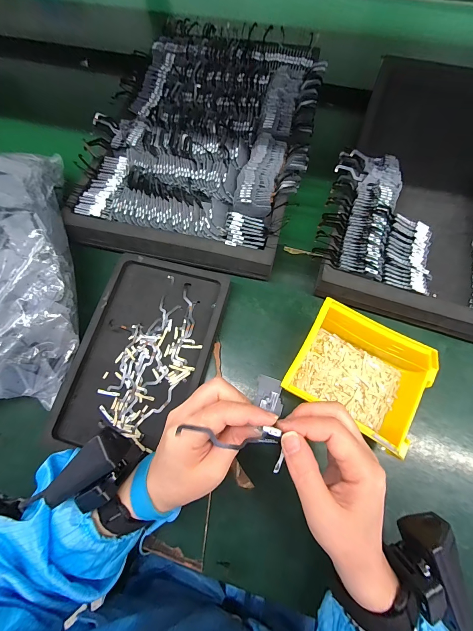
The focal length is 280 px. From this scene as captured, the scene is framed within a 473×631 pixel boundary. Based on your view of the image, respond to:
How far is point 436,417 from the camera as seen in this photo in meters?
0.326

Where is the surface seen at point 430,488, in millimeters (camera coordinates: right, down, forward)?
(208, 185, 305)

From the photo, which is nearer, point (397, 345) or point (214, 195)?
point (397, 345)

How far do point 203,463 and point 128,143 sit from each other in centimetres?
44.2

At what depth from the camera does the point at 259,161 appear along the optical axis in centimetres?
40.0

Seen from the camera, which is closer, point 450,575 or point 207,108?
point 450,575

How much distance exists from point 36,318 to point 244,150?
358 millimetres

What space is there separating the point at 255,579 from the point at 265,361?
0.218 m

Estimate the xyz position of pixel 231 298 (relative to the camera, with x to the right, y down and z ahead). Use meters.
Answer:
(-0.007, -0.023, 0.384)

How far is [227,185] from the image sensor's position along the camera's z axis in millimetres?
395

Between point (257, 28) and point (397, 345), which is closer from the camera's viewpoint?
point (397, 345)

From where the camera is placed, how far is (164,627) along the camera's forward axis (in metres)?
0.245

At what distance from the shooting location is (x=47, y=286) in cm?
34.3

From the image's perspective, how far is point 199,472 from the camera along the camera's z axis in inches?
8.44

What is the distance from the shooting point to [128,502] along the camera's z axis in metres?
0.238

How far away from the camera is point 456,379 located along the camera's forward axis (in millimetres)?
338

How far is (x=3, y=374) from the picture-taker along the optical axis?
32.8 cm

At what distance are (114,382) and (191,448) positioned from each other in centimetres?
18.5

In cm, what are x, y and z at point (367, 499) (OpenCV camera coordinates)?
(8.6, 12.1, 18.7)

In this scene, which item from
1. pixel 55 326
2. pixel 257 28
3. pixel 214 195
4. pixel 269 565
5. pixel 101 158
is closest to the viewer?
pixel 269 565

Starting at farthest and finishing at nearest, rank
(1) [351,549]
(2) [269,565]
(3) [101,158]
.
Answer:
(3) [101,158] → (2) [269,565] → (1) [351,549]

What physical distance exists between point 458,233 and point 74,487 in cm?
51.6

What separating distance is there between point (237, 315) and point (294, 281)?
9.2 cm
